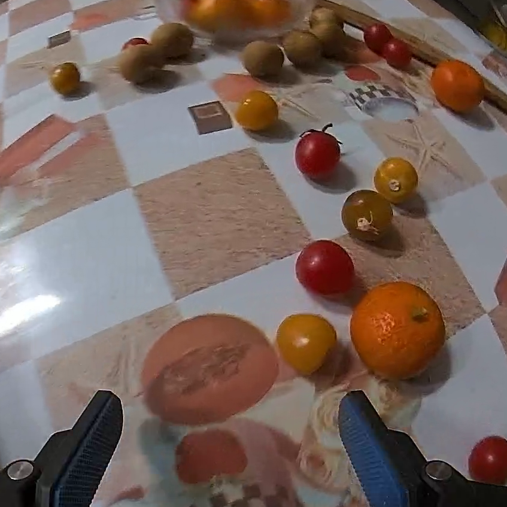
Prompt: Could a parallel gripper set to 0.0093 m close around the yellow tomato at (304, 337)?
Response: no

Prompt: Could a parallel gripper set to 0.01 m close around the red cherry tomato at (324, 266)?
Response: no

Prompt: Along the viewing direction, how far away is the red cherry tomato at (324, 266)?
Response: 0.135 m

